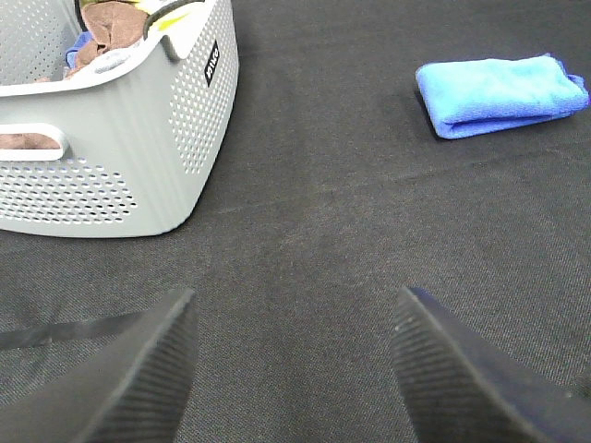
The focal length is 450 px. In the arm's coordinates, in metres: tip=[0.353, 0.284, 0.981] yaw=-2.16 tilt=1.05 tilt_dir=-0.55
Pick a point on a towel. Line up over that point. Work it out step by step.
Towel: at (475, 97)
Spot straight below the gripper: below the picture
Offset right in the picture ≈ 0.188 m
Offset up in the picture ≈ 0.352 m
Picture right, in the arm's axes = (cos(yaw), sin(yaw)) = (cos(-2.16), sin(-2.16)) = (-0.556, -0.831)
Picture up, in the arm's axes = (-sin(yaw), cos(yaw)) = (0.831, -0.556)
Move = offset right × picture right + offset up × picture up = 0.188 × (-0.556, -0.831) + 0.352 × (0.831, -0.556) = (0.188, -0.352) m
New position = tip + move = (0.353, 0.284) + (0.188, -0.352) = (0.541, -0.068) m
Length of the move = √(0.188² + (-0.352)²) = 0.399 m
Lined up before the move (within 0.02 m)? 0.399 ≥ 0.02, so no
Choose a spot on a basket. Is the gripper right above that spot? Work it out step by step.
Basket: at (138, 131)
Spot straight below the gripper: below the picture
Offset right in the picture ≈ -0.127 m
Offset up in the picture ≈ 0.219 m
Picture right, in the arm's axes = (cos(yaw), sin(yaw)) = (cos(-2.16), sin(-2.16)) = (-0.556, -0.831)
Picture up, in the arm's axes = (-sin(yaw), cos(yaw)) = (0.831, -0.556)
Move = offset right × picture right + offset up × picture up = -0.127 × (-0.556, -0.831) + 0.219 × (0.831, -0.556) = (0.253, -0.016) m
New position = tip + move = (0.353, 0.284) + (0.253, -0.016) = (0.606, 0.268) m
Length of the move = √(0.253² + (-0.016)²) = 0.254 m
Lined up (within 0.02 m)? 0.254 ≥ 0.02, so no
